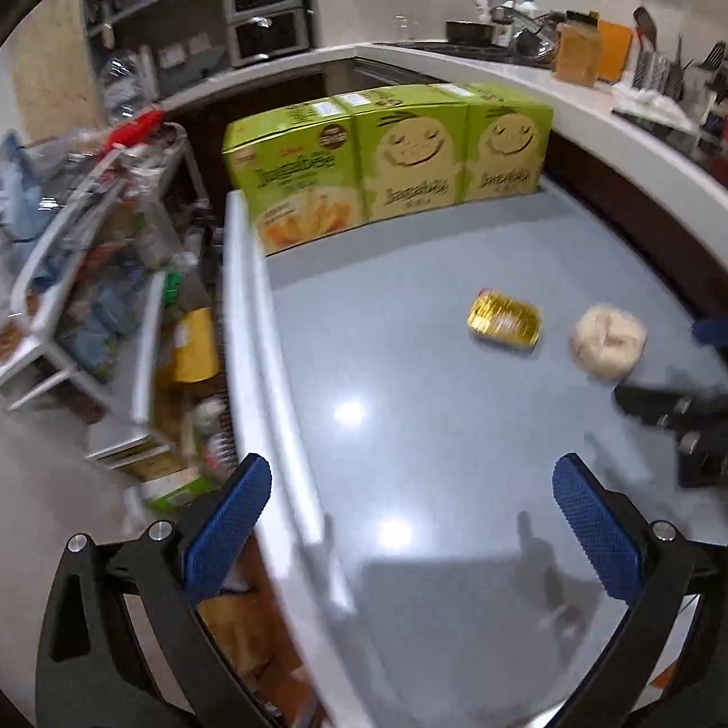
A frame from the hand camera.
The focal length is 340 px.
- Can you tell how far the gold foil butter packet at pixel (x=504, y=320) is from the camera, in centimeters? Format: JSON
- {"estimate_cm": 22.9}
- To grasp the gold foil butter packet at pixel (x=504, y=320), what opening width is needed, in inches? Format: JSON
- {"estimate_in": 2.0}
